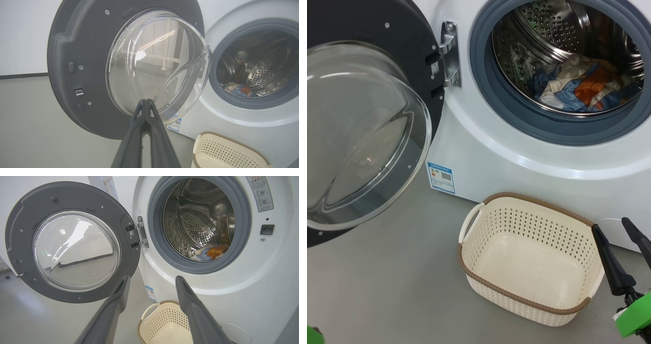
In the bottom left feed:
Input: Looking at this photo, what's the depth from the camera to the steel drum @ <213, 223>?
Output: ~0.56 meters
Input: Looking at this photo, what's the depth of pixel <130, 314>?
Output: ~0.66 meters
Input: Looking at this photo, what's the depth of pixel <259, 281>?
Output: ~0.26 meters
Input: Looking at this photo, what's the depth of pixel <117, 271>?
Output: ~0.48 meters
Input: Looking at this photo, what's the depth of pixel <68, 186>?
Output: ~0.33 meters
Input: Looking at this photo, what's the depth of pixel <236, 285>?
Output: ~0.32 meters
